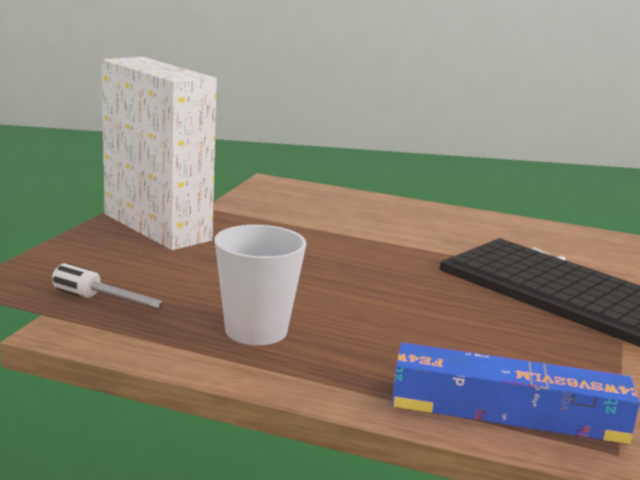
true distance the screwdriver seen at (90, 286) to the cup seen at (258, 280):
20 centimeters
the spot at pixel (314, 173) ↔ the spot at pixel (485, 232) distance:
271 centimeters
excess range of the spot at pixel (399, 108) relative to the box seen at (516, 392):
355 centimeters
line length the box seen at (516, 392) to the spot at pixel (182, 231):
48 centimeters
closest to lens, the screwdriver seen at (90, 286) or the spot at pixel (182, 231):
the screwdriver seen at (90, 286)
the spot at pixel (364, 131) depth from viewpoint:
428 centimeters
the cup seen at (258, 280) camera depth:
76 centimeters
